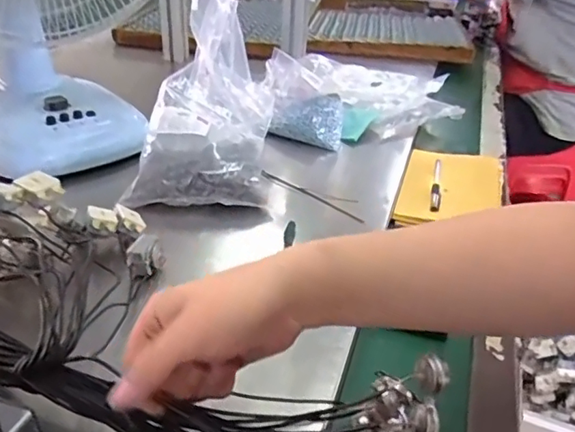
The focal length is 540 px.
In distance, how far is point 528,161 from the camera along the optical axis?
5.322 feet

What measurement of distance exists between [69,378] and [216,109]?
0.450 m

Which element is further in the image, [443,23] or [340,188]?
[443,23]

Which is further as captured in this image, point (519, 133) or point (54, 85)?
point (519, 133)

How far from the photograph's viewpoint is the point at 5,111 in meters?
0.745

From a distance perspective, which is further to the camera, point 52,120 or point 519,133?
point 519,133

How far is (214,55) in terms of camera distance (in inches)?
30.69

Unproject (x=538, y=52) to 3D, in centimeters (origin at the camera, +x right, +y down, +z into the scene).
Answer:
(69.3, -44.9, 148.9)

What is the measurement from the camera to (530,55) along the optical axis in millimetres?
1495

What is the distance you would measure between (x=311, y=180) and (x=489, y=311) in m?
0.484

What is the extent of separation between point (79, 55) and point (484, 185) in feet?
3.092

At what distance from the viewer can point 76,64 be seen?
1.236 metres

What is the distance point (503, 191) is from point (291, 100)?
1.148ft

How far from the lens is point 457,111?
0.977 m

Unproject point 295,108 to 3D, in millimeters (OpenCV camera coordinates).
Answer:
(12, -168, 844)

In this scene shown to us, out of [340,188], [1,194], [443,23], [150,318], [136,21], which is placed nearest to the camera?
[150,318]

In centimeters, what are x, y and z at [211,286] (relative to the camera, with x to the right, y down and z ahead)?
(-4.6, 4.3, 32.5)

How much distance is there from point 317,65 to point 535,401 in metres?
0.772

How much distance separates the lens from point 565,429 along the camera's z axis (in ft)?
3.178

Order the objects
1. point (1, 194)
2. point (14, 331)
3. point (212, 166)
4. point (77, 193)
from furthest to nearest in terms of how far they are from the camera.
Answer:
point (77, 193) > point (212, 166) > point (14, 331) > point (1, 194)

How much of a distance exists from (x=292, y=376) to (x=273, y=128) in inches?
15.63

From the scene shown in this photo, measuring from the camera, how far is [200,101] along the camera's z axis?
2.388 ft

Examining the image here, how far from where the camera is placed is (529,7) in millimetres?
1425
